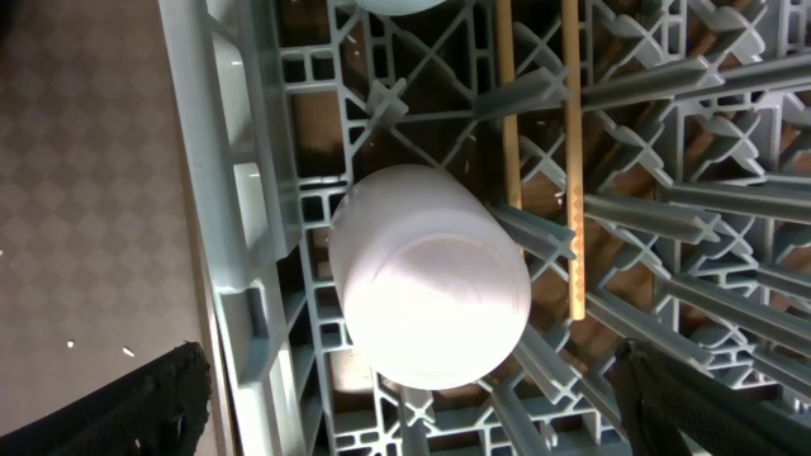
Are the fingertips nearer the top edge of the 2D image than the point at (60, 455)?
Yes
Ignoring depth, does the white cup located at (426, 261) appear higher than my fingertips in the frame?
Yes
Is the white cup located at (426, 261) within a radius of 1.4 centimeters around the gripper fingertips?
No
